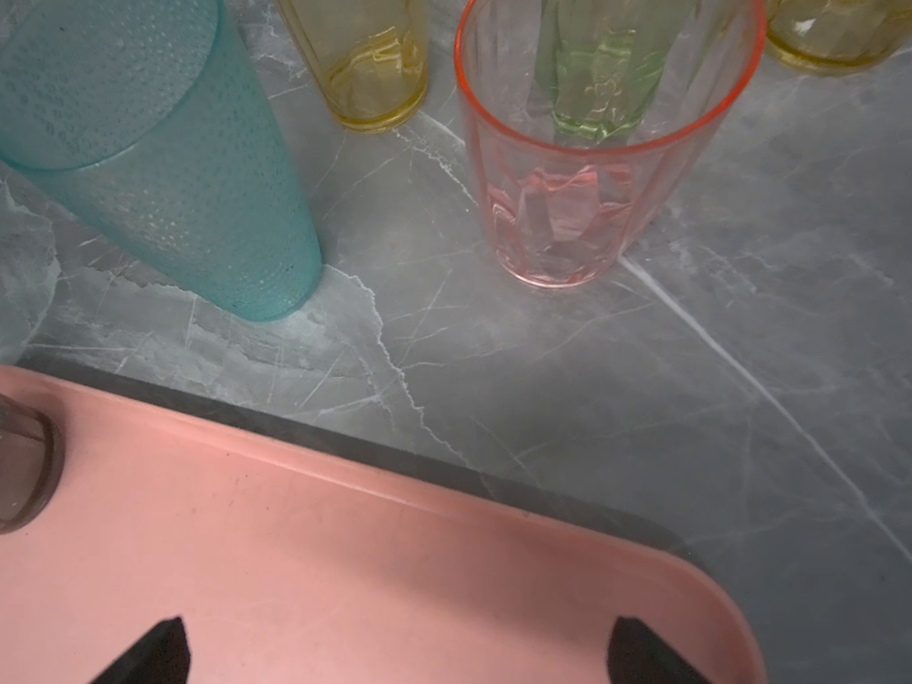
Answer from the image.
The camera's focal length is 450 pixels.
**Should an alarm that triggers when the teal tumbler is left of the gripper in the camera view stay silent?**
No.

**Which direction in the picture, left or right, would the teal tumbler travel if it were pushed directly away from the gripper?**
Left.

